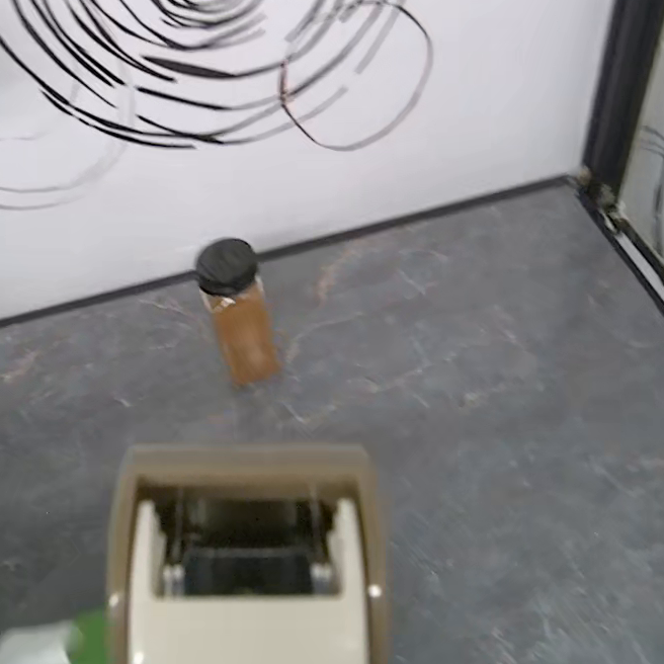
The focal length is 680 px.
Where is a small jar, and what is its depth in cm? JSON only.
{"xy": [227, 265], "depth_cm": 46.1}
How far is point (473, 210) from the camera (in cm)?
60.2
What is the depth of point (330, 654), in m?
0.07
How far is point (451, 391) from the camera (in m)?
0.49
